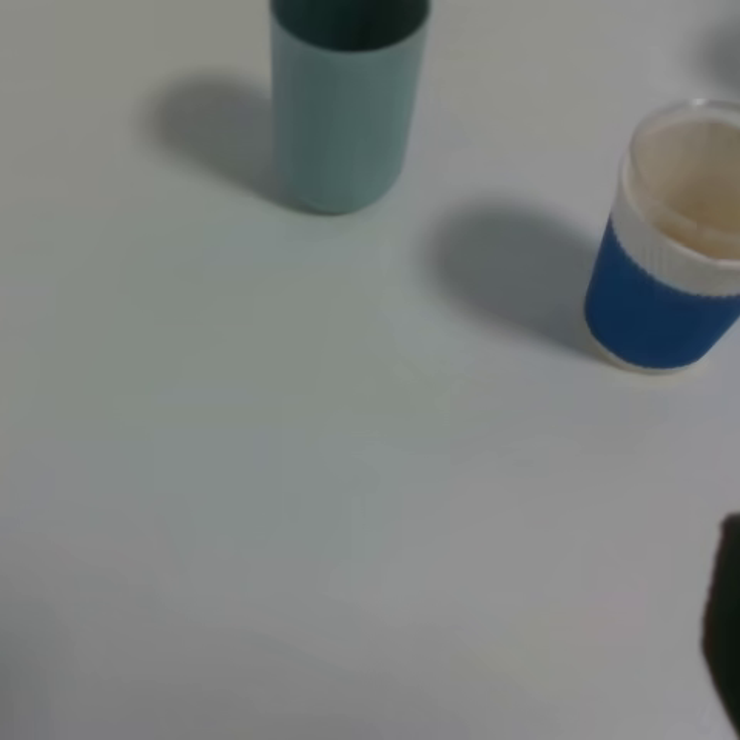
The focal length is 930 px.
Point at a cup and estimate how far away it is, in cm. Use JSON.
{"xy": [347, 54], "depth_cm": 35.6}
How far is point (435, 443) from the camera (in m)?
0.38
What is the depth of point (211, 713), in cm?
32.2
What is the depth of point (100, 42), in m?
0.51
